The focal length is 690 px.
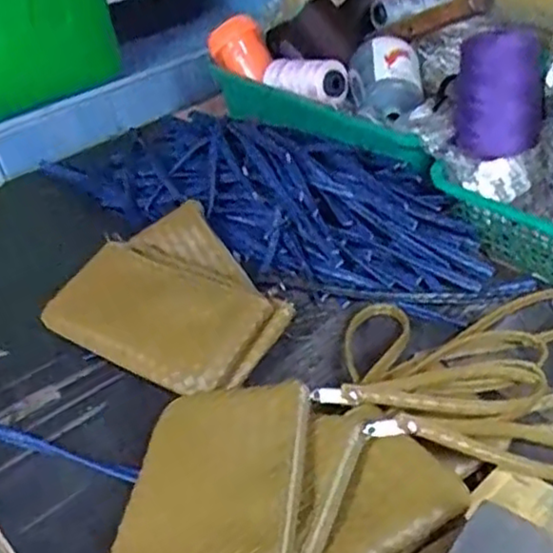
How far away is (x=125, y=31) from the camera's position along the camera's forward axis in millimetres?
1307

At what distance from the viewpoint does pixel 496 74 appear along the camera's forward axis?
65.4cm

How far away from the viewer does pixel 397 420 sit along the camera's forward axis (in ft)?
1.460

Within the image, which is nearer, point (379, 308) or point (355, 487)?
point (355, 487)

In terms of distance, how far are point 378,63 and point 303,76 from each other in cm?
10.4

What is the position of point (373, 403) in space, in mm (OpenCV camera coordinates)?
(68, 89, 478)

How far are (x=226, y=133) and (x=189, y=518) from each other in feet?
1.452

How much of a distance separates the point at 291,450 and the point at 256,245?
32.6 centimetres

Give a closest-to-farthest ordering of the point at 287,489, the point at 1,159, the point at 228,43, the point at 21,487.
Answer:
1. the point at 287,489
2. the point at 21,487
3. the point at 228,43
4. the point at 1,159

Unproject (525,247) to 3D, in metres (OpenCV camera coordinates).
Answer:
(0.245, -0.028, 0.670)

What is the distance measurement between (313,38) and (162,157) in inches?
9.94

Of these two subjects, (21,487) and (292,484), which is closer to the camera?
(292,484)

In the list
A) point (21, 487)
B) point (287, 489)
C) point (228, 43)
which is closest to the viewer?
point (287, 489)

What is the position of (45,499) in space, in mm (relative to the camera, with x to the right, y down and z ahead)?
(-175, 169, 518)

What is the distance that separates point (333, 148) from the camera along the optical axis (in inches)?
29.55

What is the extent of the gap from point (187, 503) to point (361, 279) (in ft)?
1.003

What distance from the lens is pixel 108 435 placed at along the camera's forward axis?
1.829 feet

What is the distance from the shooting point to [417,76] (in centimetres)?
78.6

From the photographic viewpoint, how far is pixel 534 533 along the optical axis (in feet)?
1.156

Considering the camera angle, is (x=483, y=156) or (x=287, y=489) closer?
(x=287, y=489)

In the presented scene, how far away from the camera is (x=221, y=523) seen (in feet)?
1.301

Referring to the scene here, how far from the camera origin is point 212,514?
1.330 feet

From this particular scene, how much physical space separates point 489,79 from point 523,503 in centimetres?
39.7
